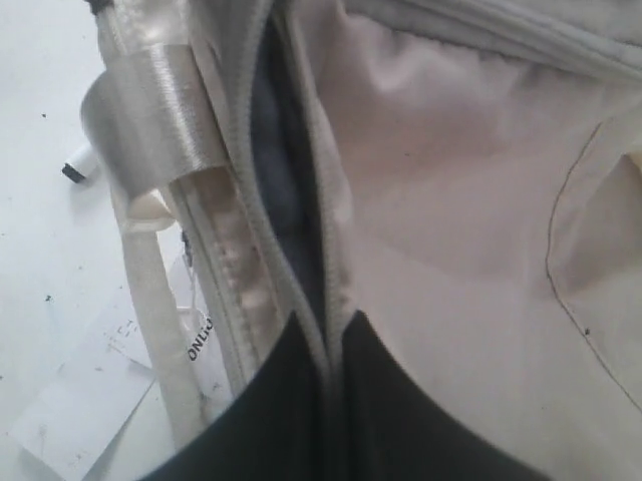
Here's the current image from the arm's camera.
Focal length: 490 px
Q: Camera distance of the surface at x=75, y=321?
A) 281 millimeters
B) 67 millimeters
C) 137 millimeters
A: A
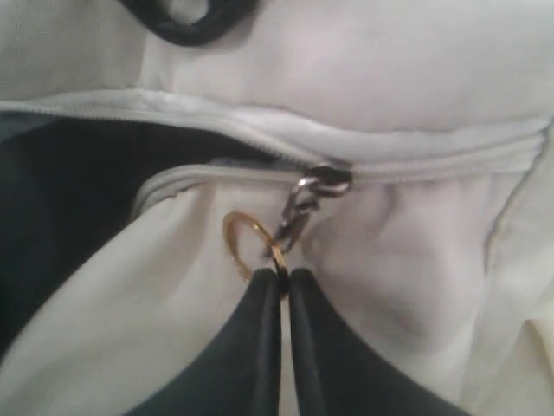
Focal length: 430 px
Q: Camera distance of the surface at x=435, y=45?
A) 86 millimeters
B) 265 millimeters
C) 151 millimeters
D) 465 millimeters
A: A
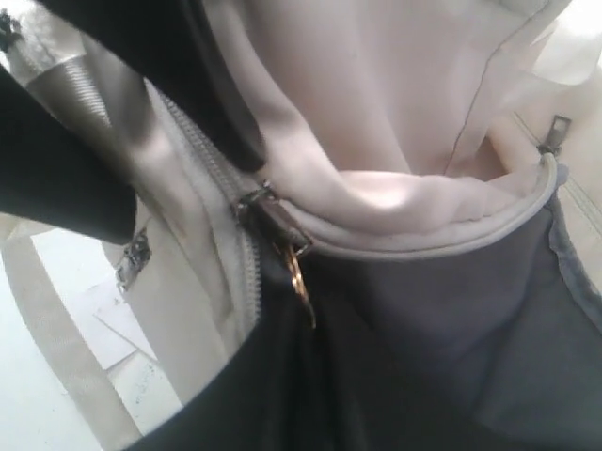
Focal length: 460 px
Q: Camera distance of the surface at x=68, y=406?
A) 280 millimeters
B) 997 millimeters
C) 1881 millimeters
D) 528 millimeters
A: A
